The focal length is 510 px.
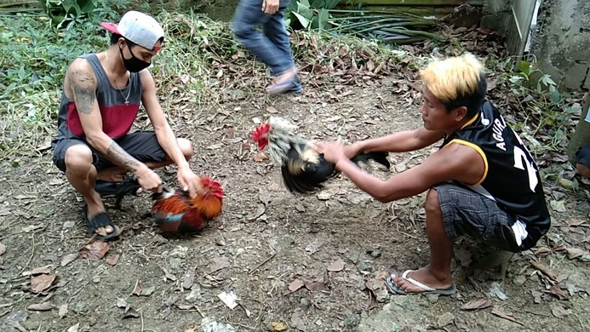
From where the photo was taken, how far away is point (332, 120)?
4.73 meters

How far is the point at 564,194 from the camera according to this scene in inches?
152

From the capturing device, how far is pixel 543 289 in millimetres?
3108

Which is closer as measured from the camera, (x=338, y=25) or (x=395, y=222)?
(x=395, y=222)

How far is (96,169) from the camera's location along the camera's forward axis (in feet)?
11.2

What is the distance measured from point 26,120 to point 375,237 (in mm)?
3335

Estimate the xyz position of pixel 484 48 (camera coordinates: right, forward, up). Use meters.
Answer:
(2.29, 6.09, 1.41)

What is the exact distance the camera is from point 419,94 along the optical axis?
5041 mm

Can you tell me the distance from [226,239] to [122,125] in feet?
3.51

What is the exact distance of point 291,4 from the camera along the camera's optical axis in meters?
6.13

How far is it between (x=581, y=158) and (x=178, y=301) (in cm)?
311

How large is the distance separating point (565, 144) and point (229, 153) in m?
2.91

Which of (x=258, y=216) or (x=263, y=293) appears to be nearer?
(x=263, y=293)

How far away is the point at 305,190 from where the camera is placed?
10.9 feet

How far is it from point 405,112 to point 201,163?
6.50 ft

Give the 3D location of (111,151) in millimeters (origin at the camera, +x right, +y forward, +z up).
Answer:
(-1167, 3228, 89)

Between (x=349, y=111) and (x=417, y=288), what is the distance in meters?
2.21

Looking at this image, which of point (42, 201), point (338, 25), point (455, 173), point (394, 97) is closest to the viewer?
point (455, 173)

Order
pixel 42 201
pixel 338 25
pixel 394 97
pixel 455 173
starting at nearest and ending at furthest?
pixel 455 173 < pixel 42 201 < pixel 394 97 < pixel 338 25

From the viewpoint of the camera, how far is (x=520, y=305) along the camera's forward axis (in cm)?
301

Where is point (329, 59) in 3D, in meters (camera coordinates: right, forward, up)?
(0.37, 5.51, 1.16)

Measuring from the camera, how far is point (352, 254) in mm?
3335

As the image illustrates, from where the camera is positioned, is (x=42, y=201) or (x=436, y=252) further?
(x=42, y=201)
